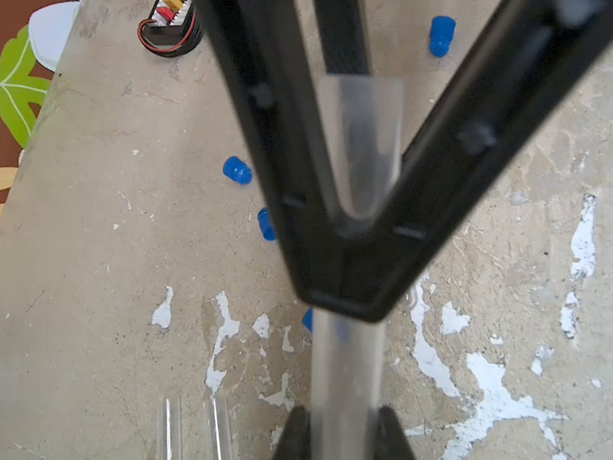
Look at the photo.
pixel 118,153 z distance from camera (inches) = 17.0
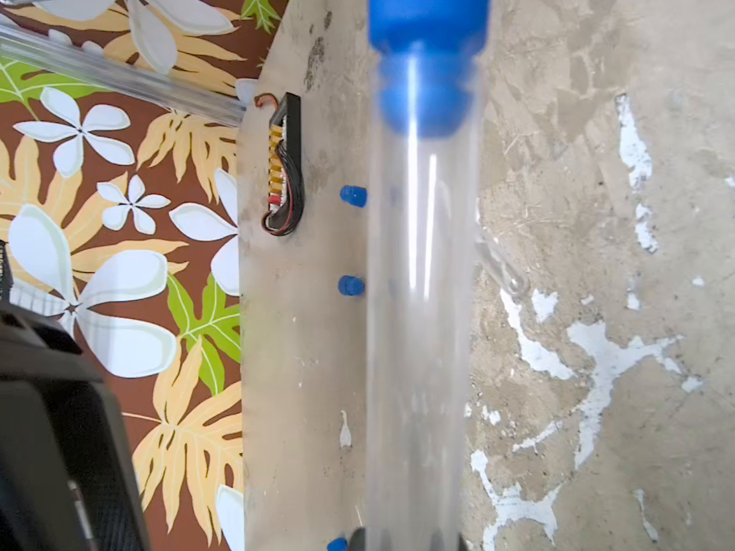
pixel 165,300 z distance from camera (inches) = 27.1
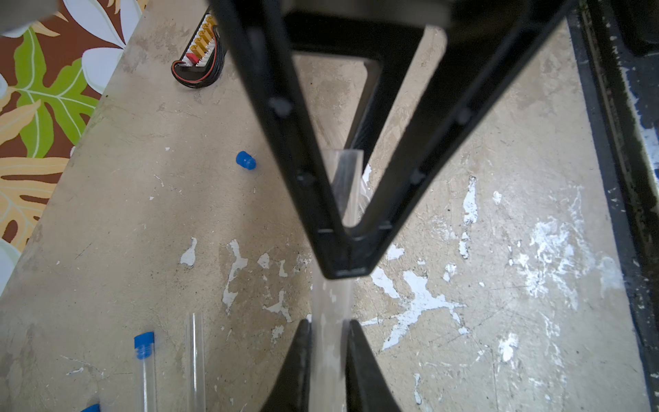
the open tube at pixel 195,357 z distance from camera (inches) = 8.9
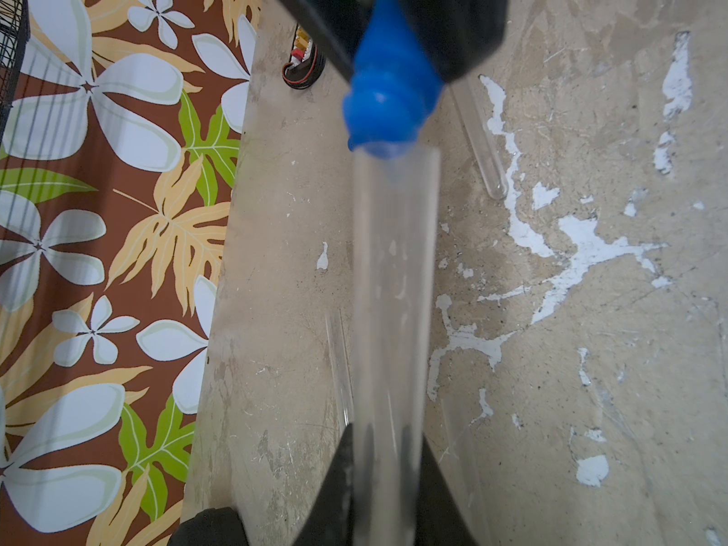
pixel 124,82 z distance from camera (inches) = 20.1
